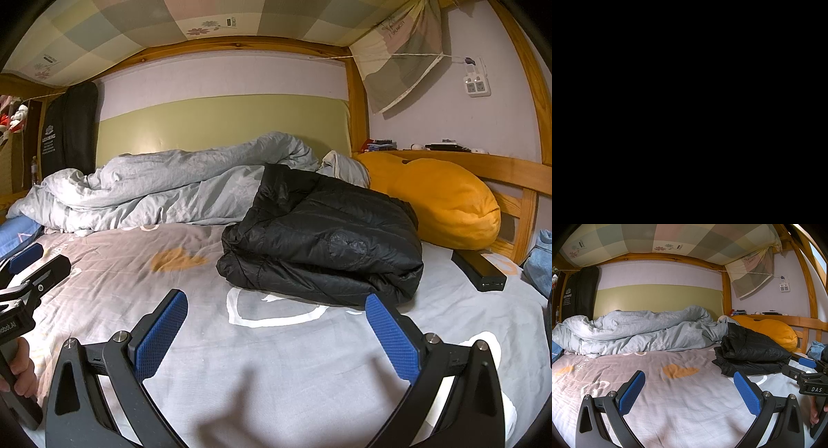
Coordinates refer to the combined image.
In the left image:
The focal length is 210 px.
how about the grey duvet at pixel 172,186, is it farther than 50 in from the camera no
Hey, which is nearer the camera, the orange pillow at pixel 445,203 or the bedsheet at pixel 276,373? Looks like the bedsheet.
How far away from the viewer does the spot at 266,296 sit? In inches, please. About 11.0 in.
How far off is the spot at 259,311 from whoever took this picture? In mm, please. That's 249 mm.
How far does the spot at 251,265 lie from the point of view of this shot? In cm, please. 28.6 cm from the camera.
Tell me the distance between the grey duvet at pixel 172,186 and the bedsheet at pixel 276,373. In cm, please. ~66.4 cm
